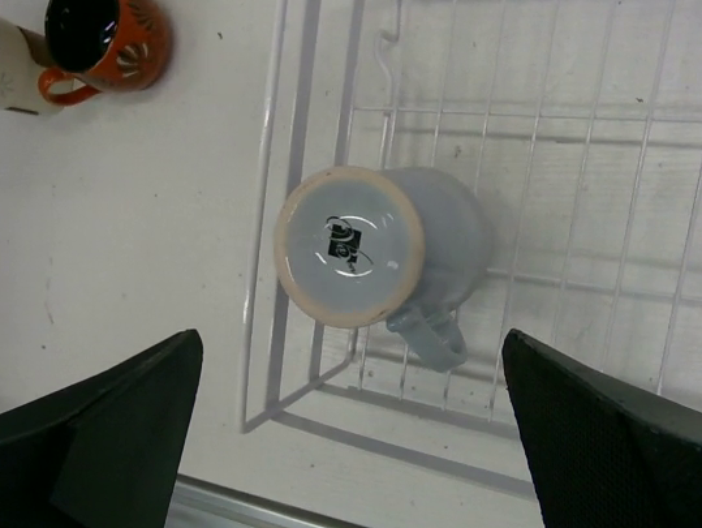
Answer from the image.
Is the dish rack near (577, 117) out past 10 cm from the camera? yes
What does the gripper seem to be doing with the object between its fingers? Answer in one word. Grasping
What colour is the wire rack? The wire rack is white.
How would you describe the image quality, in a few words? Slightly soft and grainy.
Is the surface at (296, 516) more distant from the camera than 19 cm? yes
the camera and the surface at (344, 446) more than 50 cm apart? no
